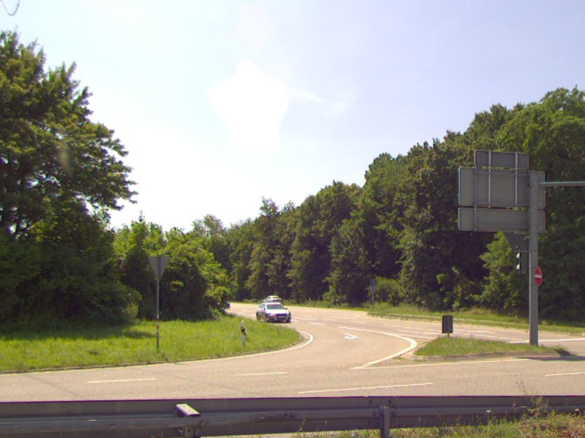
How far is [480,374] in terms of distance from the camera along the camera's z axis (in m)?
12.3

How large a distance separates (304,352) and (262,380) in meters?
7.68

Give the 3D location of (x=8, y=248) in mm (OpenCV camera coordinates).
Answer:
(-9507, 981, 21858)

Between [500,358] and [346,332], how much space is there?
15260 mm

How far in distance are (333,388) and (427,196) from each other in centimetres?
5785

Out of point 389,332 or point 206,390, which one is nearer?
point 206,390

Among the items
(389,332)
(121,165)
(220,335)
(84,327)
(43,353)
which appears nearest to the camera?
(43,353)

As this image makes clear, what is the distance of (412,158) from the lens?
76448 mm

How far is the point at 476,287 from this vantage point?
2392 inches

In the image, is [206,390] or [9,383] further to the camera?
[9,383]

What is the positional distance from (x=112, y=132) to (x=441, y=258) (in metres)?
47.8

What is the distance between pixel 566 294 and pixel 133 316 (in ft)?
113

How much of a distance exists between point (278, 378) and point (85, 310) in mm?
15217

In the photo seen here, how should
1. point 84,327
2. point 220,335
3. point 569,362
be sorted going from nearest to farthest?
point 569,362 < point 84,327 < point 220,335

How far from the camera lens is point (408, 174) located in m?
68.9

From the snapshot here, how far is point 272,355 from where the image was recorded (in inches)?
732

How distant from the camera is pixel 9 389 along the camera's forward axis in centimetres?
1046

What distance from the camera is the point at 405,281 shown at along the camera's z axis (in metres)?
67.7

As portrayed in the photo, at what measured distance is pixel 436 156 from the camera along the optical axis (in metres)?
64.0

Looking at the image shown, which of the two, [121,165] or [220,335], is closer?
[220,335]

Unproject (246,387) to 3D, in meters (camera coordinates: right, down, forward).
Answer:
(-0.77, 2.75, 10.60)

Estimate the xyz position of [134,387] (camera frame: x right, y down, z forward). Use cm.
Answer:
(-267, 276, 1069)

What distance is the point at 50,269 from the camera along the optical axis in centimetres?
2303
